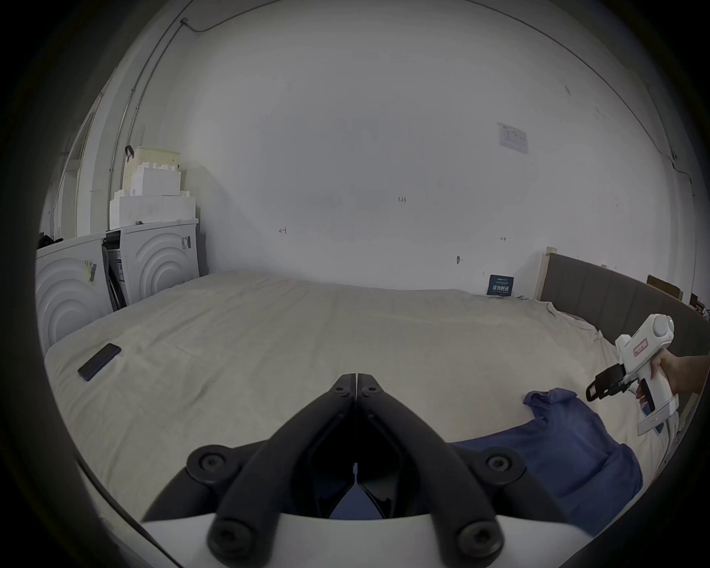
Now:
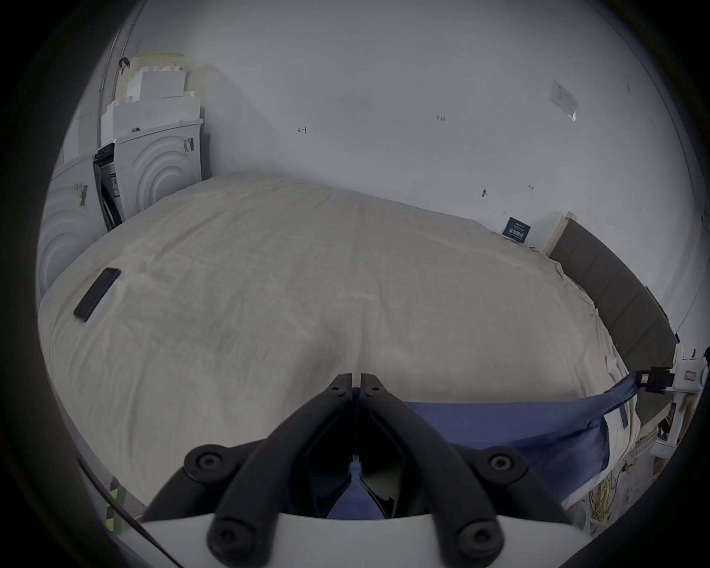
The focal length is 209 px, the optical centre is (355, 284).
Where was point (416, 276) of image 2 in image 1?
[377, 361]
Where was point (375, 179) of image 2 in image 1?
[353, 270]
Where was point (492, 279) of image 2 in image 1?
[468, 346]
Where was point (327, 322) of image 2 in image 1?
[279, 409]
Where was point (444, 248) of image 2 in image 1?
[414, 326]
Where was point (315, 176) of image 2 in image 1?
[298, 272]
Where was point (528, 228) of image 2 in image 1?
[511, 279]
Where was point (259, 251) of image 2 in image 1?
[233, 346]
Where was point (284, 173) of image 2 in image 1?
[271, 271]
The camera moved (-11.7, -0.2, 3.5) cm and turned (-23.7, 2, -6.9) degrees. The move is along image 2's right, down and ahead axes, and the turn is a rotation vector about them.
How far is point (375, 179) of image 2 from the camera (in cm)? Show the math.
Match in image 1: (353, 270)
Lens distortion: too large to triangulate
Depth ≈ 97.9 cm
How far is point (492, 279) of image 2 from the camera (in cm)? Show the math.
Match in image 1: (468, 346)
Lens distortion: too large to triangulate
Depth ≈ 54.8 cm
